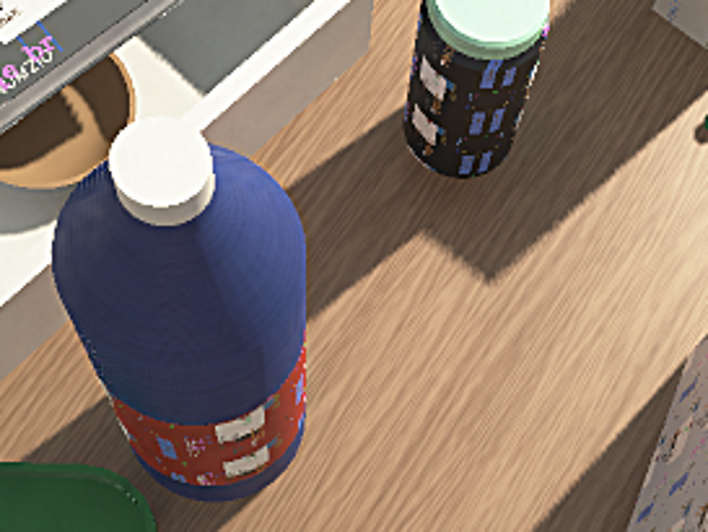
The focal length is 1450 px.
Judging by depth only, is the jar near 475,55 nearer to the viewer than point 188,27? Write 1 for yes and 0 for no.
1

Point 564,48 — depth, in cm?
about 84.0cm

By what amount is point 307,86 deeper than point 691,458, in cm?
about 16.4cm

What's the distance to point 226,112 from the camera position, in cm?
about 73.9cm

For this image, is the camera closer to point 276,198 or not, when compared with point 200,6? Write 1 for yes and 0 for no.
1

